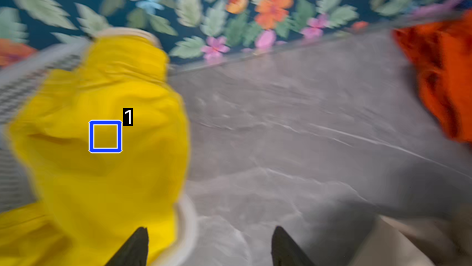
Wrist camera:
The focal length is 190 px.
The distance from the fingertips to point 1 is eighteen centimetres.
